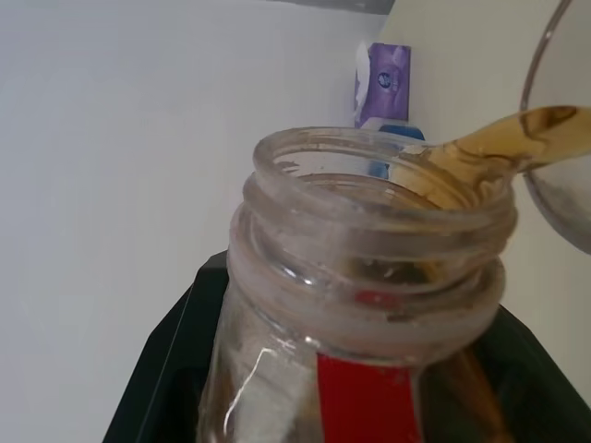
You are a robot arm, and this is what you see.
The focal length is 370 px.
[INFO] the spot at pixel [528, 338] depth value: 7.1 cm
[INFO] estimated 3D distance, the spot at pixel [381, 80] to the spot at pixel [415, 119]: 8.4 cm
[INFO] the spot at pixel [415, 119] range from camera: 56.7 cm
